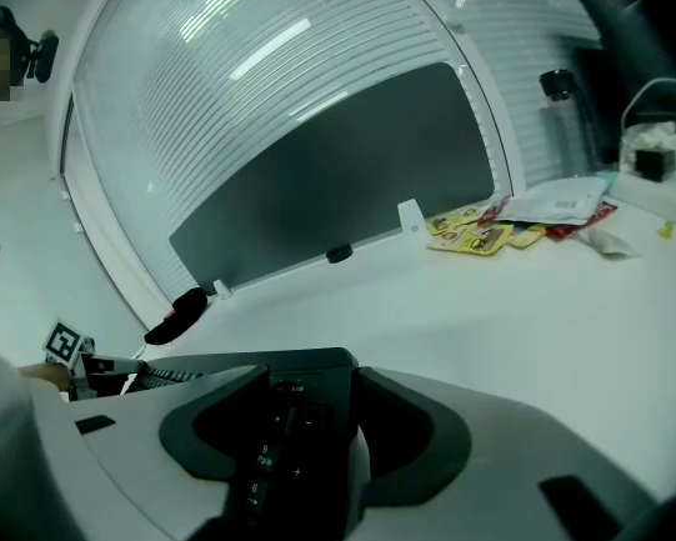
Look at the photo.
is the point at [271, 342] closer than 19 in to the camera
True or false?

true

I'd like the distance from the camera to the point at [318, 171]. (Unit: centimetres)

Around 30.4 cm.

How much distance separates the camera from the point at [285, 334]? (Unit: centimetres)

I'd say 22.8 cm.

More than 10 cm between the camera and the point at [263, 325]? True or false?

true

